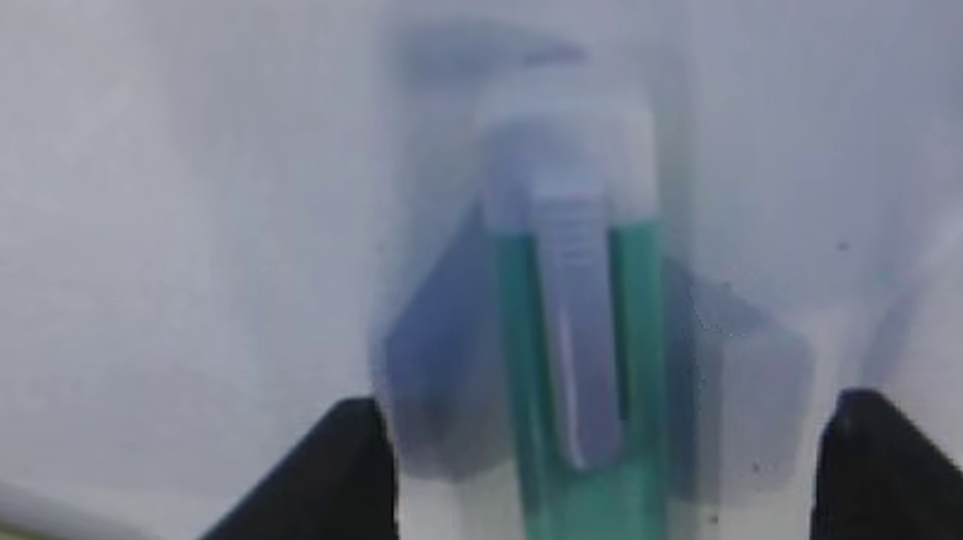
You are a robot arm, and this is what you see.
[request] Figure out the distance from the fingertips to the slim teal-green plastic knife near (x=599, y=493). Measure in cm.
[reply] The slim teal-green plastic knife near (x=599, y=493) is 0.7 cm away.
